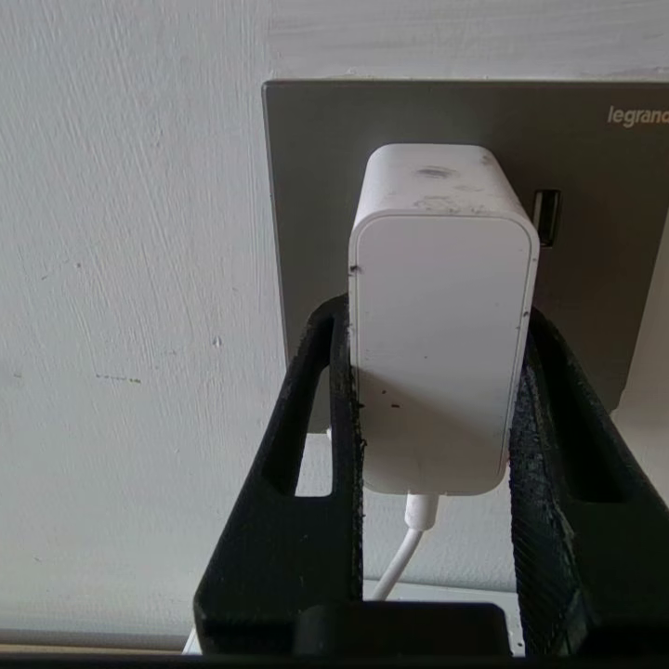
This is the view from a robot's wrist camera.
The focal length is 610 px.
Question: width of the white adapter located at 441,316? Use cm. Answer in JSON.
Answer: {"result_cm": 3.0}

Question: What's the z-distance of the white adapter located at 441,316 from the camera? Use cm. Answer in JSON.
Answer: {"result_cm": 10.1}

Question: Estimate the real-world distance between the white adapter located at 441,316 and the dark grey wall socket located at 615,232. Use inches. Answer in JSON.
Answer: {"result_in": 2.3}

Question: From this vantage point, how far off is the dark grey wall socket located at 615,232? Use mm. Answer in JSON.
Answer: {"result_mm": 136}

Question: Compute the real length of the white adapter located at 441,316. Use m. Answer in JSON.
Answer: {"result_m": 0.070}

